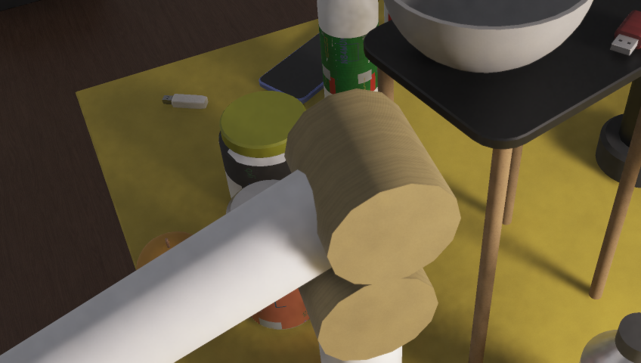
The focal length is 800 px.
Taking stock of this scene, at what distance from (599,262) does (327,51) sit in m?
0.33

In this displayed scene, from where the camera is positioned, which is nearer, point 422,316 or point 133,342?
point 133,342

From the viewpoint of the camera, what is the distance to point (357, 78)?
814 millimetres

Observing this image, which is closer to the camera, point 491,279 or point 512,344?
point 491,279

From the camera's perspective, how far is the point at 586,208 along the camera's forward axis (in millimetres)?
755

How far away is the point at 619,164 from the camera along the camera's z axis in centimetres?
75.7

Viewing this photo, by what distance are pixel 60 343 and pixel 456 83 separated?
10.47 inches

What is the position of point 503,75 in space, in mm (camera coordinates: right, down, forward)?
(108, -63, 474)

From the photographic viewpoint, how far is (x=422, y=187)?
1.251ft

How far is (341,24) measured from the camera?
0.77 meters

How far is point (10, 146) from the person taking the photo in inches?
82.22

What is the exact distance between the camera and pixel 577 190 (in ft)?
2.53

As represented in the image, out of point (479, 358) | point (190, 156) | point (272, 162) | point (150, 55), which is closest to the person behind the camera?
point (479, 358)

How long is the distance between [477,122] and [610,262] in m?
0.27

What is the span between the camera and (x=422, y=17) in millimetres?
429

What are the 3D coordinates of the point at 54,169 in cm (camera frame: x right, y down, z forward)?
(-67.1, -3.0, 201.3)

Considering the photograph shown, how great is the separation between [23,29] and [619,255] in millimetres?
2194
